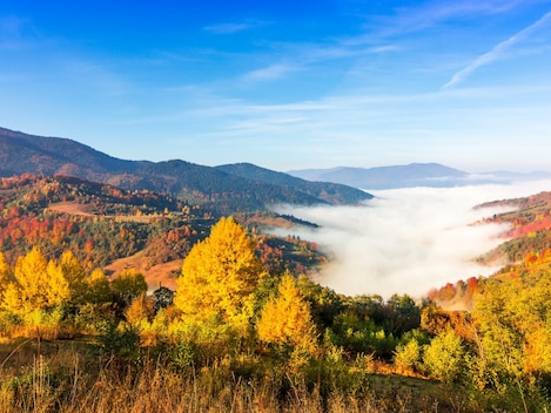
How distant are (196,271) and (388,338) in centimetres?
2581

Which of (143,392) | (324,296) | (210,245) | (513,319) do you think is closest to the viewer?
(143,392)

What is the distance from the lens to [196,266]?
28852 millimetres

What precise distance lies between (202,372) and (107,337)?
128 inches

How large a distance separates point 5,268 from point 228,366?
46442 millimetres

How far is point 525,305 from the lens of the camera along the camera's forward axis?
3877 centimetres

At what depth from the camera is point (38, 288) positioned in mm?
42371

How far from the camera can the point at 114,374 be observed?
8092 millimetres

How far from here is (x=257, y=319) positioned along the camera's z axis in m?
28.9

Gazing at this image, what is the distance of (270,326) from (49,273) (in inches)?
1187

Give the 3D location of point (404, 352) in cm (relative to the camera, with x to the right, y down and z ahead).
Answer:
(1086, 1238, 3365)

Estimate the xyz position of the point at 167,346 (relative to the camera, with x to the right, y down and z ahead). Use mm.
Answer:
(-3104, 4035, 11270)

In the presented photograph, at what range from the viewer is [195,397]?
4.78 meters

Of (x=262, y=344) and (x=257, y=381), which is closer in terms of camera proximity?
(x=257, y=381)

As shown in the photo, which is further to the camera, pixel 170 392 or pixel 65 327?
pixel 65 327

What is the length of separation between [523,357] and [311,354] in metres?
27.5

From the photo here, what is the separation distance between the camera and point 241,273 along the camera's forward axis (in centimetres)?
2832

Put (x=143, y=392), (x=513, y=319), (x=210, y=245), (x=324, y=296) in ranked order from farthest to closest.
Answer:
(x=324, y=296) → (x=513, y=319) → (x=210, y=245) → (x=143, y=392)

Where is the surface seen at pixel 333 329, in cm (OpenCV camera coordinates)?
(617, 1329, 4286)

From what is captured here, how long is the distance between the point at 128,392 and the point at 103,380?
1.24 ft

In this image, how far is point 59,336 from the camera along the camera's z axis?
769 inches

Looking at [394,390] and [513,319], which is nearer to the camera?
[394,390]

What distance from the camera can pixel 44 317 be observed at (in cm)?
2899
